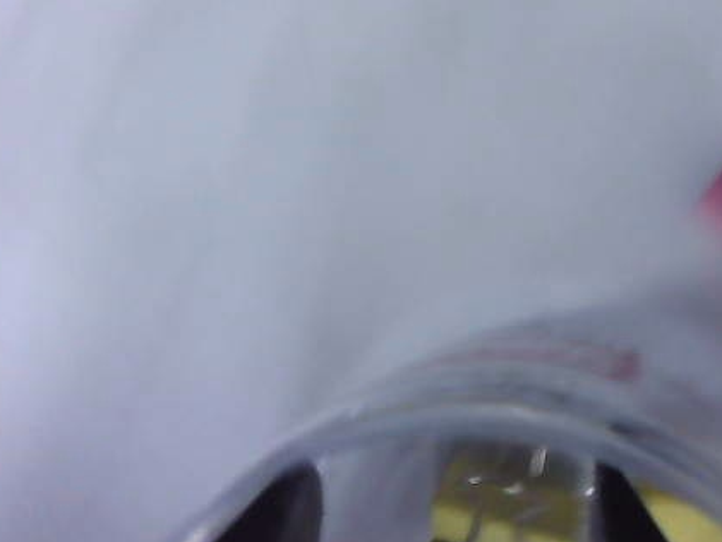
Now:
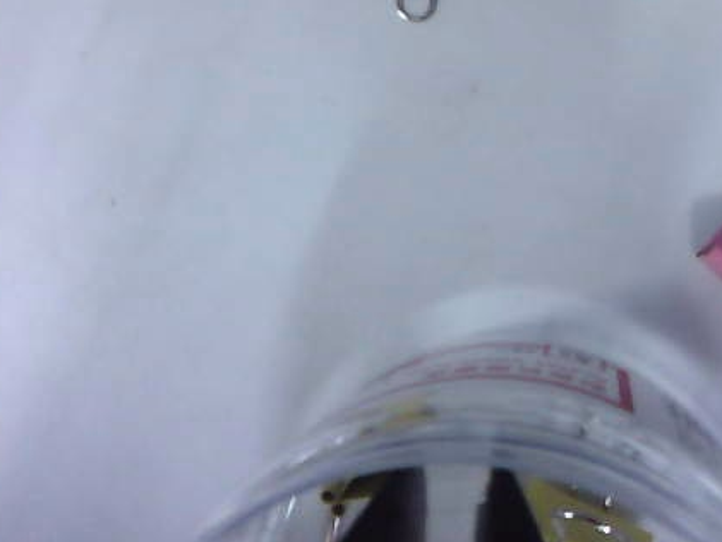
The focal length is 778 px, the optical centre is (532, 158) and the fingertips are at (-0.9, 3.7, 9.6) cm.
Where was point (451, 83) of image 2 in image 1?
[437, 36]
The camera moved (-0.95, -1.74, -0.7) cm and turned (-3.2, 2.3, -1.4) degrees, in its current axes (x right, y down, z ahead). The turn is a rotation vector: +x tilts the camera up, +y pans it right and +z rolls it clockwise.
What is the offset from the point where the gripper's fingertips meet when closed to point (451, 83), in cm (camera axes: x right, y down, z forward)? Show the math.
Same point in image 1: (437, 36)
Lens distortion: small
With the camera's turn undone = (437, 36) rotated by (3.2, -2.3, 1.4) degrees = (408, -13)
Parallax in y = -13 − 83 = -96 px
Pixels from centre = -13 − 158 = -171 px
Depth = (focal length × move down − pixels from centre × move ahead) / parallax = (778 × (-1.74) − (-171) × (-0.7)) / (-96) = (-1353.72 − 119.7) / (-96) = -1473.42 / (-96) = 15.3 cm
Right of the camera = (x − centre x) × depth / focal length = (451 − 532) × 15.3 / 778 = -1.6 cm
Down from the camera = (y − centre y) × depth / focal length = (83 − 158) × 15.3 / 778 = -1.5 cm
Offset = (right, down, depth) − fingertips = (-1.6, -1.5, 15.3) − (-0.9, 3.7, 9.6) = (-0.7, -5.2, 5.7) cm
Between the fingers? no
